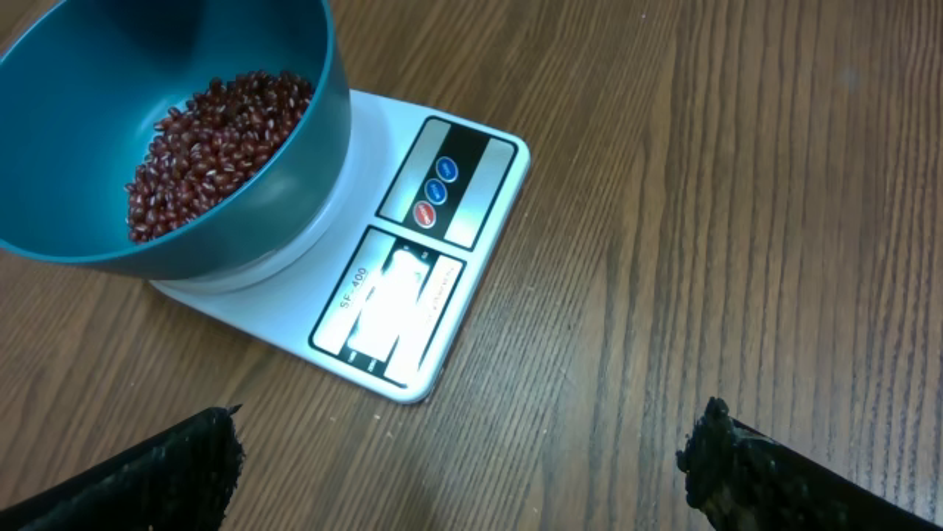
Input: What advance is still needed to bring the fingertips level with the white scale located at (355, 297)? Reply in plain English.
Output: Along where the gripper points, the separation between its tips and the white scale is 13.5 cm.
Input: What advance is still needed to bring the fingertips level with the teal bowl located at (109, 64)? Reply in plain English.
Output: Along where the gripper points, the separation between its tips and the teal bowl is 20.0 cm.
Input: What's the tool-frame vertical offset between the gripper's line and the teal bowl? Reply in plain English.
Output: In the wrist camera image, the vertical offset of the teal bowl from the gripper's pointing line is 5.8 cm up.
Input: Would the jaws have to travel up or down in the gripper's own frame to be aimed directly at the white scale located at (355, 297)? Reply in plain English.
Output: In the end effector's frame, pointing straight at the white scale located at (355, 297) requires the gripper to move down.
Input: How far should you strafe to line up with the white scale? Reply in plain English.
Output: The off-center distance of the white scale from the gripper centerline is 5.8 cm to the left.
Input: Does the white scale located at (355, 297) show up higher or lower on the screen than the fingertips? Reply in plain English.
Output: In the shot, the white scale located at (355, 297) appears higher than the fingertips.
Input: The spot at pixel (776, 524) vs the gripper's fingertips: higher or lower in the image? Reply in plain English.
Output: In the image, the spot at pixel (776, 524) appears lower than the gripper's fingertips.
